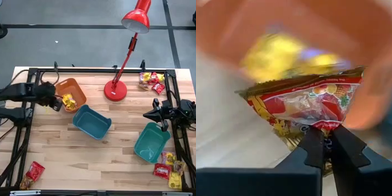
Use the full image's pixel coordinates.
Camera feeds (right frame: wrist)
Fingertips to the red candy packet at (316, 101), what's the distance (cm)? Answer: 2.5
